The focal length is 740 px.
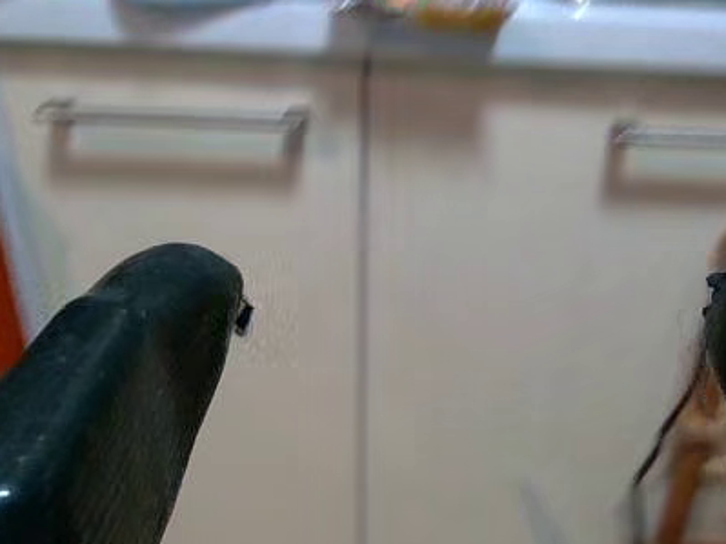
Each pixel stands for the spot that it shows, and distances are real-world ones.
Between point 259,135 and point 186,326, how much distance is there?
50.5 cm

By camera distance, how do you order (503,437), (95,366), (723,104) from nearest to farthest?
(95,366) < (723,104) < (503,437)

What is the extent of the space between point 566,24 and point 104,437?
496 mm

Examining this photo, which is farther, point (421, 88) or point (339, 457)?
point (339, 457)

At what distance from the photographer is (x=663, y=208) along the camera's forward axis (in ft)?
1.854

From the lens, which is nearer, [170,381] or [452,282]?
[170,381]

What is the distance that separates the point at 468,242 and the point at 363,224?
0.088 m

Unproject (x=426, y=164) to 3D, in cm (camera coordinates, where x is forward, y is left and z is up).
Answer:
(57.2, -5.0, 8.4)

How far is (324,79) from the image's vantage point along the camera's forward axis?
545 mm

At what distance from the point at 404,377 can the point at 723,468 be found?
0.286 m

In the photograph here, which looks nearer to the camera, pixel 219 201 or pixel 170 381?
pixel 170 381

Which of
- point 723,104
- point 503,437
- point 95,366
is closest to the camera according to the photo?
point 95,366

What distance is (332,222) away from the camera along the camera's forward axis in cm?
60.9

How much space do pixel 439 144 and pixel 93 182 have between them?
0.284 m

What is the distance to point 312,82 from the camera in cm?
54.8

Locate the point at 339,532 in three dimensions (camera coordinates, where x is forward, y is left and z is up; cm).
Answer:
(79.4, 2.3, -26.8)

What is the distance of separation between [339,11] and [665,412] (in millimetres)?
451

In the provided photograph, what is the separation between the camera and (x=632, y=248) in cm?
58.5

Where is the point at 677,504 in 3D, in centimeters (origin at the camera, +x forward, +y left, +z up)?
(68.0, -29.0, -21.4)

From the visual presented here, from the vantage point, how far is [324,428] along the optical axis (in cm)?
72.2

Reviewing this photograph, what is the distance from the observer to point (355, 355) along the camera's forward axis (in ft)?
2.209

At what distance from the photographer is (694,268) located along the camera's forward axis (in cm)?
58.7

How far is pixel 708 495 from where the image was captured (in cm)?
66.5
